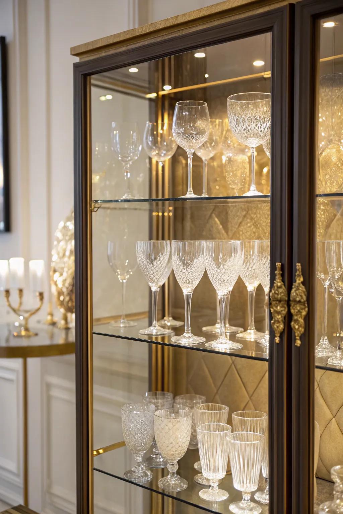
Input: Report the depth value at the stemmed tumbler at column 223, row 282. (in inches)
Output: 66.4 inches
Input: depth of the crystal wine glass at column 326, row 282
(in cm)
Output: 148.0 centimeters
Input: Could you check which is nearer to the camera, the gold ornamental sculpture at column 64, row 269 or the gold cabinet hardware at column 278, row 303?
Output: the gold cabinet hardware
